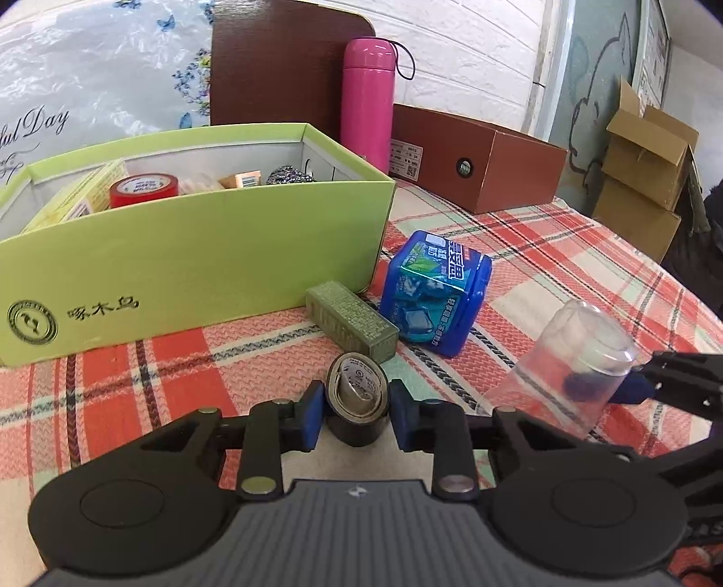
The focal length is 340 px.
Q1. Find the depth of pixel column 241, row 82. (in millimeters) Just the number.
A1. 289

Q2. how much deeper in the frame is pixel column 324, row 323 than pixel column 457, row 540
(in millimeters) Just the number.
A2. 157

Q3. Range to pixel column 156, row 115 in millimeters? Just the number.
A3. 255

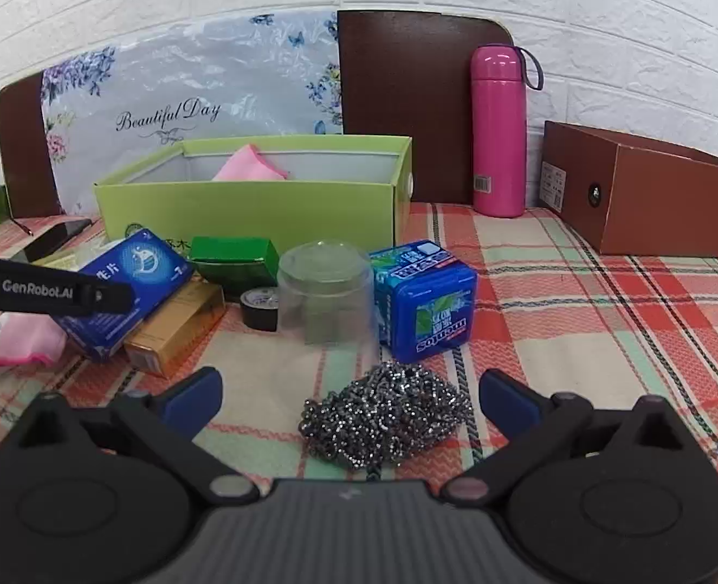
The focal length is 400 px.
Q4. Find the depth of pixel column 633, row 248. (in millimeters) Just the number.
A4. 338

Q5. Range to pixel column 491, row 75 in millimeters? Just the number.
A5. 372

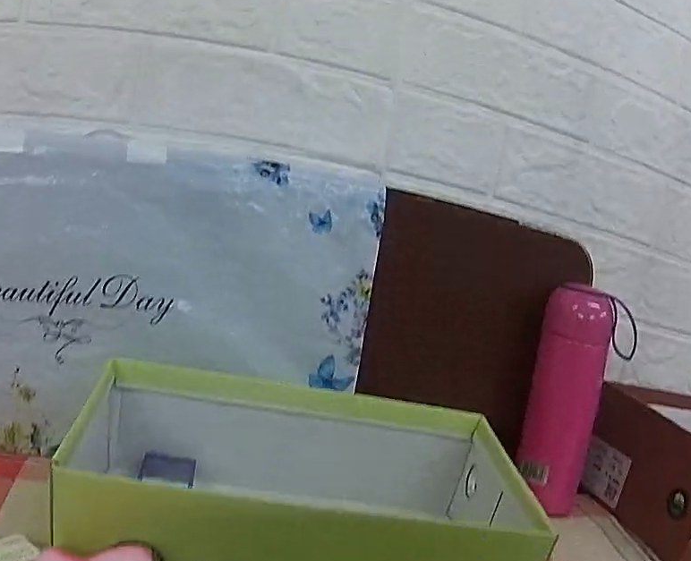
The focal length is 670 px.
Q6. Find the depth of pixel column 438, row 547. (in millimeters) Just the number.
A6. 328

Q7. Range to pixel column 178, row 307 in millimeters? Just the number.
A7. 497

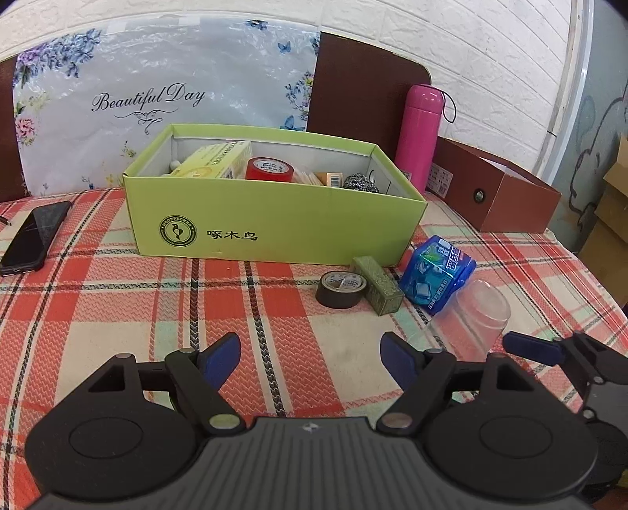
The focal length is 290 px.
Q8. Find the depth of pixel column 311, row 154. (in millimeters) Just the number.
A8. 368

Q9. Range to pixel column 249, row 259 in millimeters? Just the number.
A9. 278

